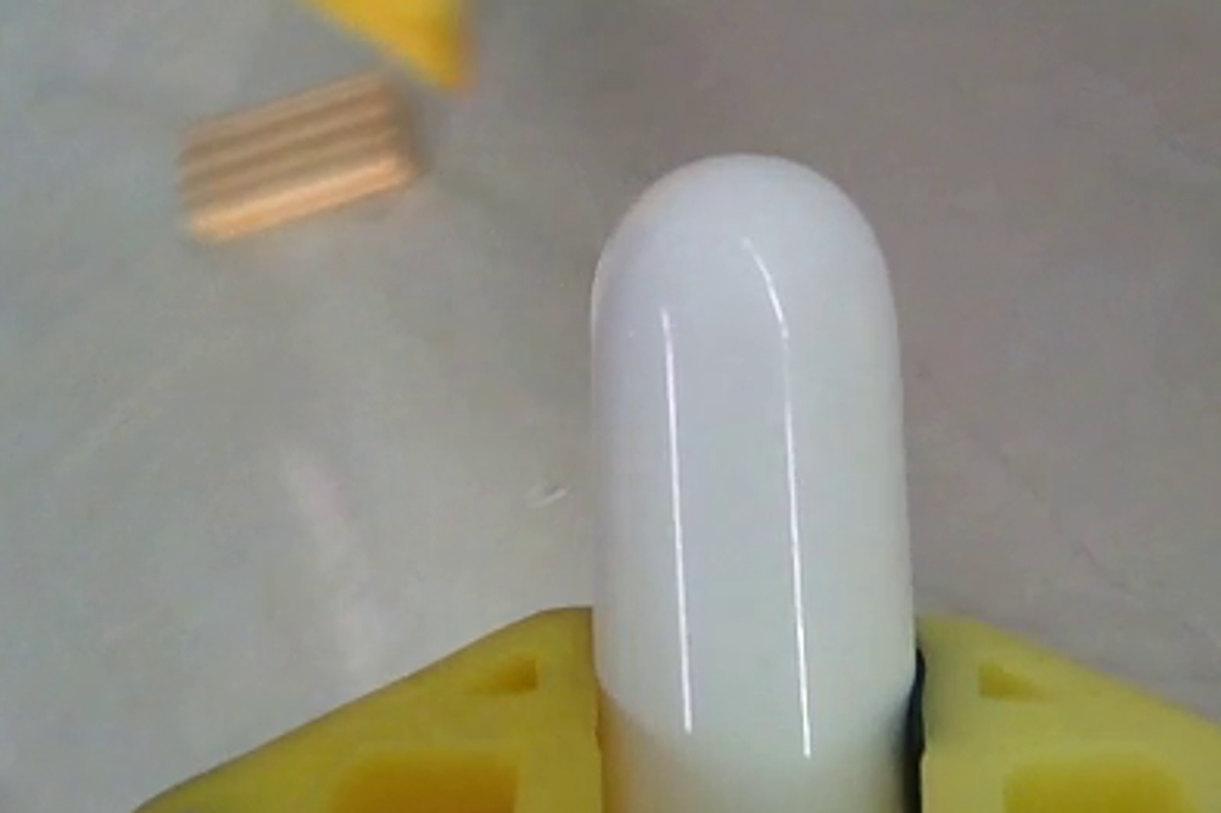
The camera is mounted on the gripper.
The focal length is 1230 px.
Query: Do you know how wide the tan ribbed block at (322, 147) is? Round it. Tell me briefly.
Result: In reality, the tan ribbed block at (322, 147) is 3 cm wide.
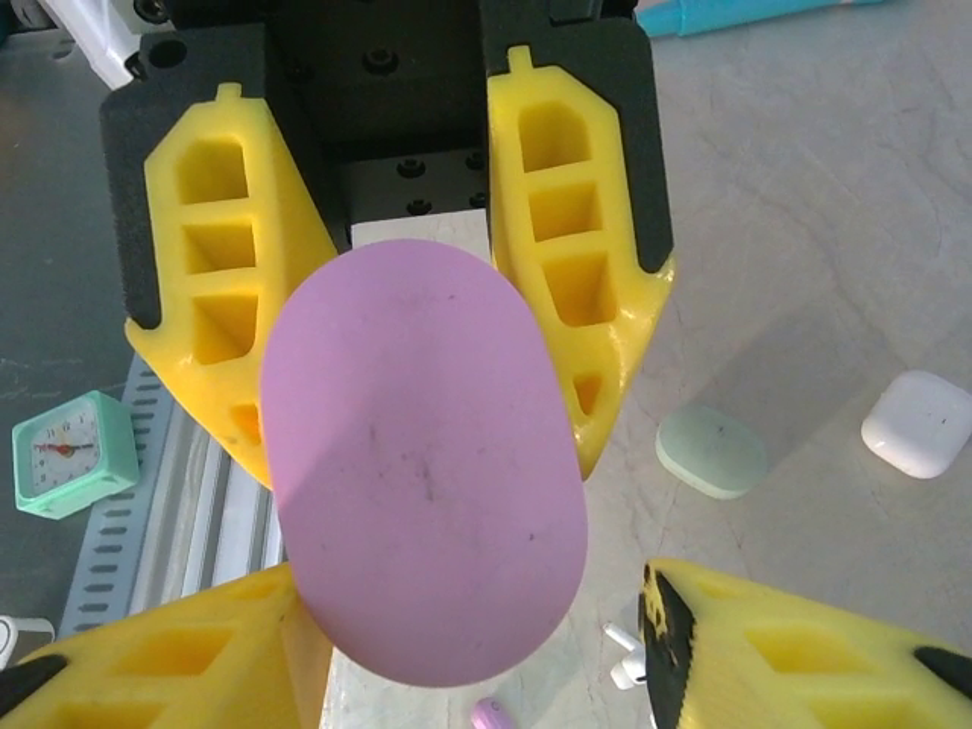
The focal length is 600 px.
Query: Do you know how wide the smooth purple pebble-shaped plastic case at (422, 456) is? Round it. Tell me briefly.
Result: In reality, the smooth purple pebble-shaped plastic case at (422, 456) is 4 cm wide.
